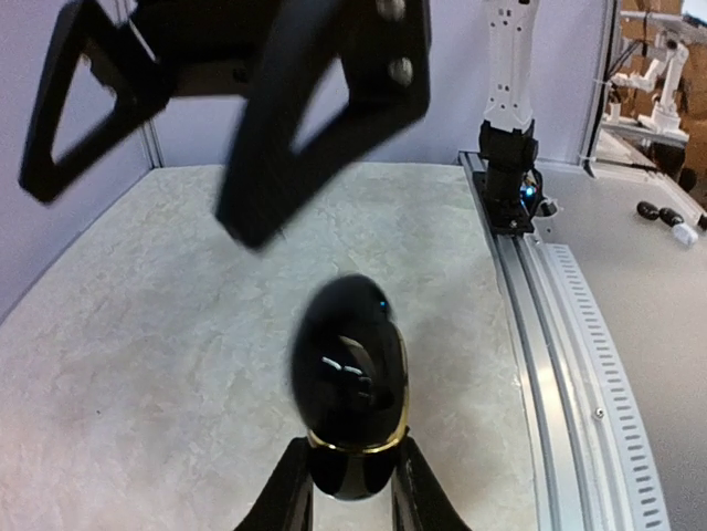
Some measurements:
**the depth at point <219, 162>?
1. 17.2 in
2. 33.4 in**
2

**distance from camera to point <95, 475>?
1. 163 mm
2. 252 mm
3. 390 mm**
2

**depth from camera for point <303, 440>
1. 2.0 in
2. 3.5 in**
2

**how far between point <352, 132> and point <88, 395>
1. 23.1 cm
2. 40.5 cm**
2

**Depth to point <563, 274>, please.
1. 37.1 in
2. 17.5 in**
2

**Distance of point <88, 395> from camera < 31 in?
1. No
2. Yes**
2

